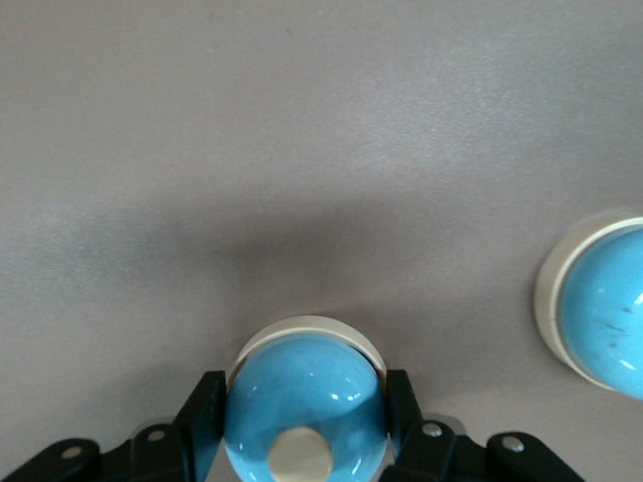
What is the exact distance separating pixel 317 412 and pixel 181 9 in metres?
0.146

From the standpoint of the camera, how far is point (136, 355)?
0.169 meters

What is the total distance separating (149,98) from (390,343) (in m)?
0.128

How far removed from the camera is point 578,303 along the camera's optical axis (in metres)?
0.135

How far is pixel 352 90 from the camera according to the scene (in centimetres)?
15.2

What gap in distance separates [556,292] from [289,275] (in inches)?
3.77

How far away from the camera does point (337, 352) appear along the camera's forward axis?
0.463 ft

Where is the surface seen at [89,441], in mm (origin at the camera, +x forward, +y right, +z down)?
(111, -60, 52)

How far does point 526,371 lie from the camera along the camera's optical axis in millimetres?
161

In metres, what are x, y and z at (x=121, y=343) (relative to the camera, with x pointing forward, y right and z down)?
(0.169, -0.079, 0.040)

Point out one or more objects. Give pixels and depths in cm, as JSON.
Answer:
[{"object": "blue bell", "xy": [304, 408], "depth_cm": 13.0}]

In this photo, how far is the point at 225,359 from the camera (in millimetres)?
167

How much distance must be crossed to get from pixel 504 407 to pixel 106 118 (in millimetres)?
187

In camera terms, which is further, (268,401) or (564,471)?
(268,401)

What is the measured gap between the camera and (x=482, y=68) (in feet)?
0.485

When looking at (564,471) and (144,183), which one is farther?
(144,183)

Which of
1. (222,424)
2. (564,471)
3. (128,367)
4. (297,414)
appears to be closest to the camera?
(564,471)

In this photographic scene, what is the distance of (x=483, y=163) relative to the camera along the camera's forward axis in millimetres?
152
